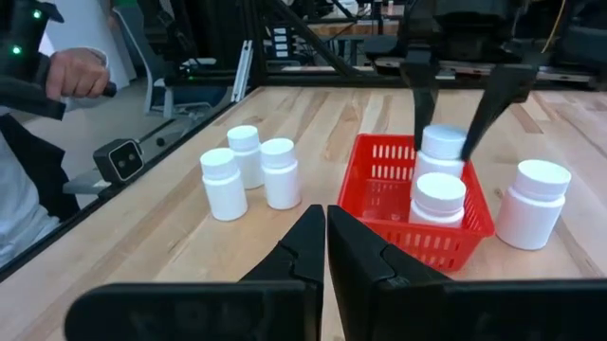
What would you say the width of the round white cap @ (443, 137) is?
A: 7.7 cm
B: 5.0 cm
C: 3.3 cm
Answer: C: 3.3 cm
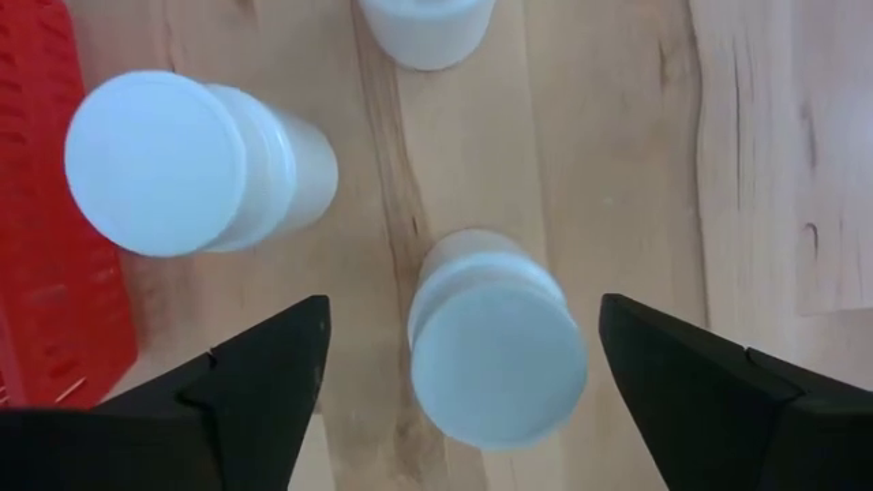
What would you say the width of the white bottle cap @ (495, 336) is?
A: 3.4 cm
B: 1.9 cm
Answer: A: 3.4 cm
